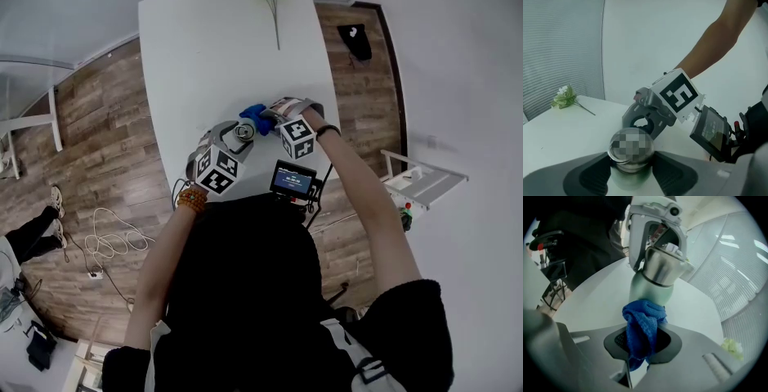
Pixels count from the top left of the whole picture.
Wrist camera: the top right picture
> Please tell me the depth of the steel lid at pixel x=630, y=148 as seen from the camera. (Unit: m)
0.071 m from the camera.
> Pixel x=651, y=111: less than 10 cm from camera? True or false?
false
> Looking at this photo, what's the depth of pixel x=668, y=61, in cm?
Pixel x=668, y=61 sits about 88.4 cm away.
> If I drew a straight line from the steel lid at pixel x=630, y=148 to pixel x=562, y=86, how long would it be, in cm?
~90.6 cm
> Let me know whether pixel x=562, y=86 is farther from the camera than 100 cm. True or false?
false
